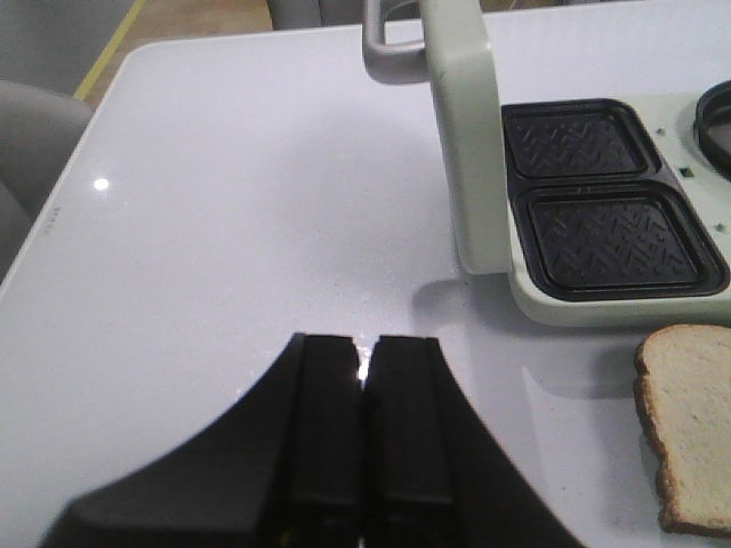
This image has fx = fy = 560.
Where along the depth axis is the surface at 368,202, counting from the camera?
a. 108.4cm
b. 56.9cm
b
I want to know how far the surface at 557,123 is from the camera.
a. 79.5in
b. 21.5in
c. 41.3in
b
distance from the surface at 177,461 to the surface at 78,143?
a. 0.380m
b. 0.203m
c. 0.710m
c
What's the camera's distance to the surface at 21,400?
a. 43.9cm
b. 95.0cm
a
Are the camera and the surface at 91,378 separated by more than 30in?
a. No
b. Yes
a
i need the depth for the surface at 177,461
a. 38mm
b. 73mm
b
